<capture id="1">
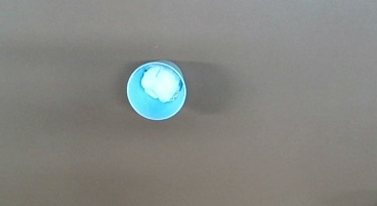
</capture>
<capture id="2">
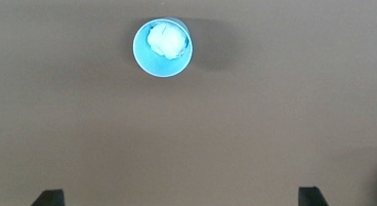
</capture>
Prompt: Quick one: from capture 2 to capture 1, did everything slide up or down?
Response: Down

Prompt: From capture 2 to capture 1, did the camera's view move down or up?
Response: Up

